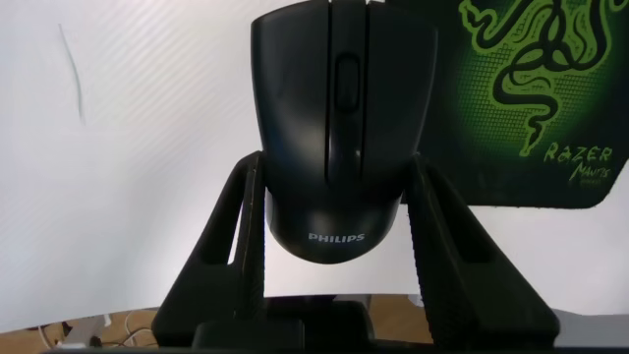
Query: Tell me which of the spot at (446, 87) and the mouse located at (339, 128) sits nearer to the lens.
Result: The mouse located at (339, 128) is nearer.
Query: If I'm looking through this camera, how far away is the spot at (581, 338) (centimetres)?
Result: It's about 42.4 cm away.
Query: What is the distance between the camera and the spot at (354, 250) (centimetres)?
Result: 11.5 cm or so.
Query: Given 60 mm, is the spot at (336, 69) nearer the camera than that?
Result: No
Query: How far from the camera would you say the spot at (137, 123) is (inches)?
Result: Roughly 9.3 in from the viewpoint.
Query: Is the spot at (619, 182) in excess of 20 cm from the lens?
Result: Yes
